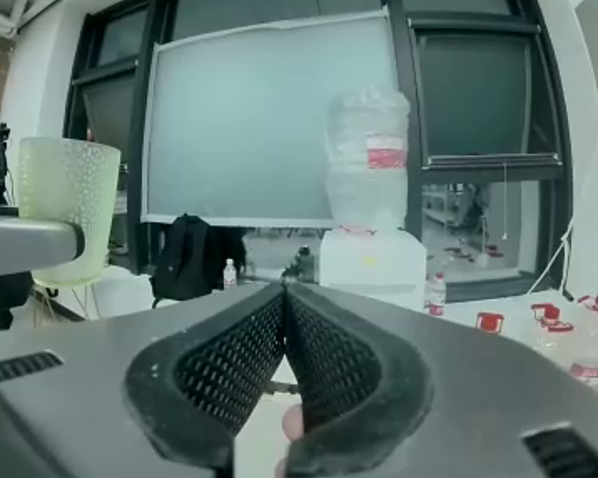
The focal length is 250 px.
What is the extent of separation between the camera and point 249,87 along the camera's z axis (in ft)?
4.100

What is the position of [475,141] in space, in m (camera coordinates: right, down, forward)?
(0.946, -0.455, 1.115)

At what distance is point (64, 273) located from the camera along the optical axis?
0.480 feet

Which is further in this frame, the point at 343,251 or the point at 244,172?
the point at 244,172

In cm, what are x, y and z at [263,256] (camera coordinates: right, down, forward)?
(-22.0, 11.2, 158.8)

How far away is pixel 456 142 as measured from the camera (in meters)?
1.134

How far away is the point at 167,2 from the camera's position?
1.228 meters

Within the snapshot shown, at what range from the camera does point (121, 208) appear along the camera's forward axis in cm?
158.1

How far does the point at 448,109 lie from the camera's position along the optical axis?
3.603 ft

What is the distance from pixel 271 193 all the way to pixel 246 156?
0.846 feet

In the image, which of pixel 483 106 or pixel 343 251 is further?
pixel 483 106

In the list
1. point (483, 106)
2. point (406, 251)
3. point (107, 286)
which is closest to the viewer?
point (406, 251)

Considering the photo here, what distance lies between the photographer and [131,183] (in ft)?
4.718

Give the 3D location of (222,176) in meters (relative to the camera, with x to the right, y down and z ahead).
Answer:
(-0.448, -0.354, 1.405)

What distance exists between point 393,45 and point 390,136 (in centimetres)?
81.5

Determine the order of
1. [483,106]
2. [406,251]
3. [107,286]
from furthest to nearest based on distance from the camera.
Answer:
[107,286]
[483,106]
[406,251]

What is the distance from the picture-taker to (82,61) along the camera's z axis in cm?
143.3

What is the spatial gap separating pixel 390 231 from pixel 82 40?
289.1 cm

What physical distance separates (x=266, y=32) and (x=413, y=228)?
4.594 feet

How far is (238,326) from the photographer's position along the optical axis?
77 millimetres

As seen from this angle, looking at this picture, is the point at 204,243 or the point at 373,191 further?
the point at 204,243

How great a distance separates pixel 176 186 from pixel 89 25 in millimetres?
1983

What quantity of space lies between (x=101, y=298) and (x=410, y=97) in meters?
2.080
